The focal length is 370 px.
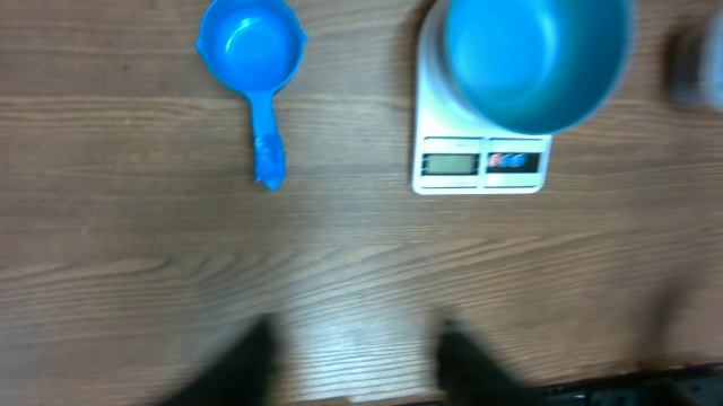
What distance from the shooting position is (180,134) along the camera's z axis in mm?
361

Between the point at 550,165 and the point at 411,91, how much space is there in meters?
0.19

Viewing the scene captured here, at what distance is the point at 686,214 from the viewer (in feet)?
1.56

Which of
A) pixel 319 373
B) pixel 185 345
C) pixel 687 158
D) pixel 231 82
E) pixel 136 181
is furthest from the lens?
pixel 687 158

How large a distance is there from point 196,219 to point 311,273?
0.436 feet

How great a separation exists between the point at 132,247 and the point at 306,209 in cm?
17.9

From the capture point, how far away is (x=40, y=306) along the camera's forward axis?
1.192ft

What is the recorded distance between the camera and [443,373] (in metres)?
0.09

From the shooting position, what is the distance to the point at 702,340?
51.5 centimetres

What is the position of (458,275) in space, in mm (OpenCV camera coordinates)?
(113, 86, 436)

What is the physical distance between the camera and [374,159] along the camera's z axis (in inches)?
15.63

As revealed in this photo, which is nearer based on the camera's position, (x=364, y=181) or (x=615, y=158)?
(x=364, y=181)

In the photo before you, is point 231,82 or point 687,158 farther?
point 687,158

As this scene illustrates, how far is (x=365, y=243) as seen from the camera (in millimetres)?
410

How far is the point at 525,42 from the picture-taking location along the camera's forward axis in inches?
14.53

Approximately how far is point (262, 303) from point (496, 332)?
28.7 cm

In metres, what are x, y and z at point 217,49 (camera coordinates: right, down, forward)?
(-0.135, -0.144, 0.339)

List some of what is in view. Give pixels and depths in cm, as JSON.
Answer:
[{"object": "scoop", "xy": [251, 47], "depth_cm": 35.8}]
